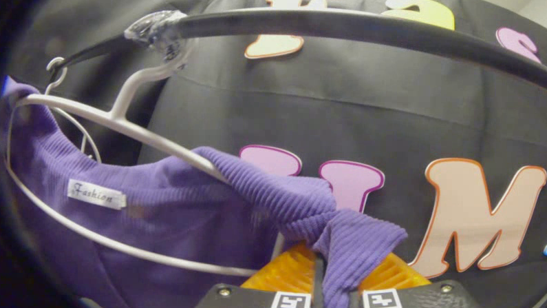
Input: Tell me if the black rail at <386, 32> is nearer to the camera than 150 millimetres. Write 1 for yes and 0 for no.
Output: 1
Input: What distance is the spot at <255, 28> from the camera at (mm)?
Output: 99 millimetres
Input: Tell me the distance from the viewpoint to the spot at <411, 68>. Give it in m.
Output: 0.382 metres
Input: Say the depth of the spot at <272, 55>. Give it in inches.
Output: 20.9 inches
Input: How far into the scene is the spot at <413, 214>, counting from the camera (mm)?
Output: 342 millimetres
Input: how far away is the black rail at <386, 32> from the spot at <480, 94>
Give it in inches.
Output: 18.4 inches
